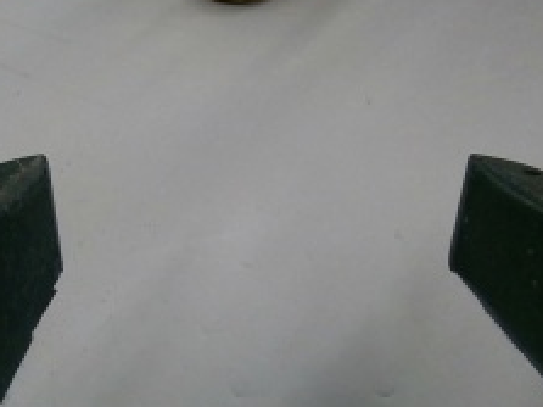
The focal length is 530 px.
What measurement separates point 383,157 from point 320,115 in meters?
0.032

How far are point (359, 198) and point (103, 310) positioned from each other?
0.285ft

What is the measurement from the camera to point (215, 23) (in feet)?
0.844

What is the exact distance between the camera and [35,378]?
14.8 centimetres

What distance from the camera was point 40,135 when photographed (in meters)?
0.228

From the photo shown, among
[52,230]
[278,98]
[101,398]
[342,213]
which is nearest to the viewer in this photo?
[52,230]

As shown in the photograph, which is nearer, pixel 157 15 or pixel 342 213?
pixel 342 213

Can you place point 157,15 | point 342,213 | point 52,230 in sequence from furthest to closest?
point 157,15 > point 342,213 > point 52,230

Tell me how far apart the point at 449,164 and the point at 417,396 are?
0.248ft

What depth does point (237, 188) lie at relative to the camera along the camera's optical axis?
0.182 meters

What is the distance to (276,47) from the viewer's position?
0.233 m

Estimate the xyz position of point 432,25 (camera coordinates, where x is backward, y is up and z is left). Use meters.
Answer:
(-0.219, 0.071, -0.064)

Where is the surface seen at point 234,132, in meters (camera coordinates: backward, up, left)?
(-0.202, 0.027, 0.014)

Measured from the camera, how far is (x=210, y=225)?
0.569 feet

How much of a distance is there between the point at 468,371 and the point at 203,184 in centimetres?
10.4

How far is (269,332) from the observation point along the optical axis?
0.144 metres

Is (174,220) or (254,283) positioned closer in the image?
(254,283)

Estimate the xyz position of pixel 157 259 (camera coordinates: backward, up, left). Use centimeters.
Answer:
(-16.9, -1.8, 3.7)

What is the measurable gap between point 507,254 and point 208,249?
9.6 cm

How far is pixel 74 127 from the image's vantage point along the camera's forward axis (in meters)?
0.226

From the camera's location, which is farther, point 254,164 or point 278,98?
point 278,98

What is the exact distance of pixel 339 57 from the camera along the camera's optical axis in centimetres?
21.9

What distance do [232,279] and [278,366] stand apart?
0.032 metres
